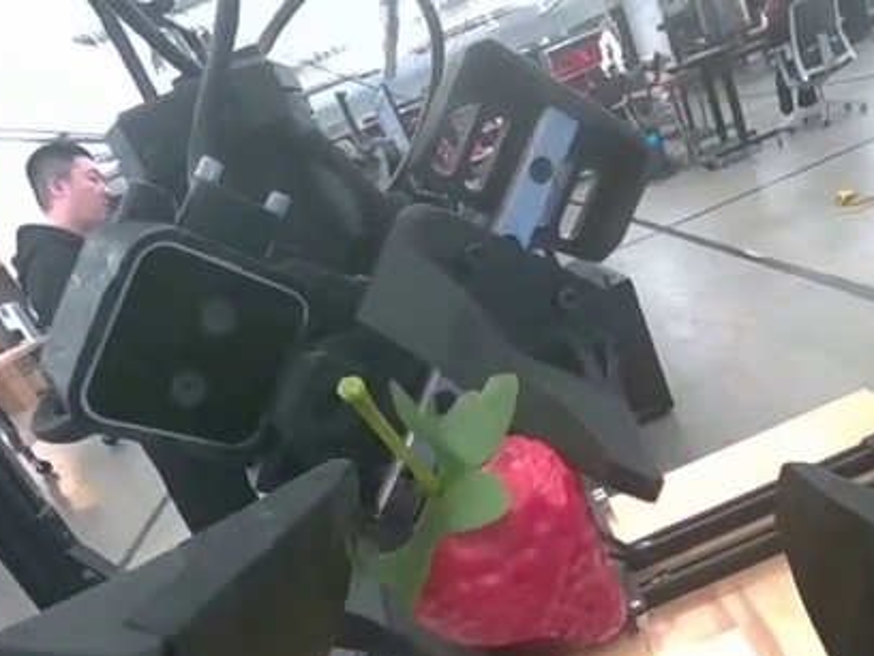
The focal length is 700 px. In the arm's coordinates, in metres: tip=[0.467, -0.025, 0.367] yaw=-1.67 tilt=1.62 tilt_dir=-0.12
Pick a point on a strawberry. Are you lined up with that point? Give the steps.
Strawberry: at (500, 571)
Going straight down, the gripper lands at: (584, 500)
Gap right in the image ~ -0.013 m
Gap up in the image ~ -0.015 m
Image right, in the arm's axes = (cos(yaw), sin(yaw)) = (cos(-1.67), sin(-1.67)) = (-0.099, -0.995)
Image up, in the arm's axes = (-sin(yaw), cos(yaw)) = (0.995, -0.099)
Move = gap right * image right + gap up * image up = -0.013 * (-0.099, -0.995) + (-0.015) * (0.995, -0.099) = (-0.014, 0.014) m
New position = tip + move = (0.467, -0.025) + (-0.014, 0.014) = (0.453, -0.011) m
Distance to move = sqrt((-0.014)**2 + 0.014**2) = 0.01980 m
Lined up (within 0.02 m)? 0.01980 < 0.02, so yes
